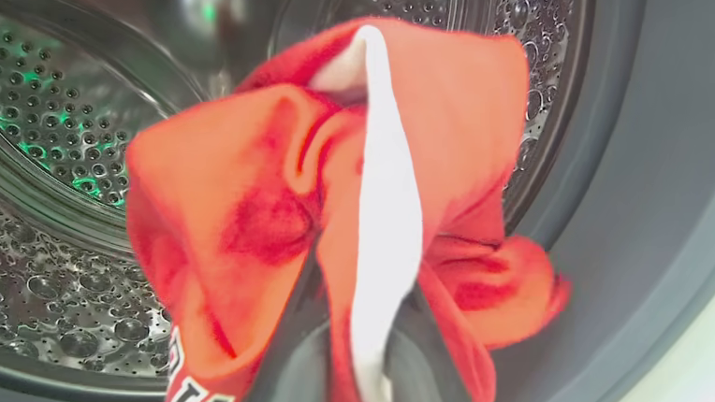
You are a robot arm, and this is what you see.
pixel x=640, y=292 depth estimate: 13.6 centimeters
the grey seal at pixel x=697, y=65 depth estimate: 11.3 centimeters
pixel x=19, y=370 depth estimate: 18.4 centimeters
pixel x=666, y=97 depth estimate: 12.1 centimeters
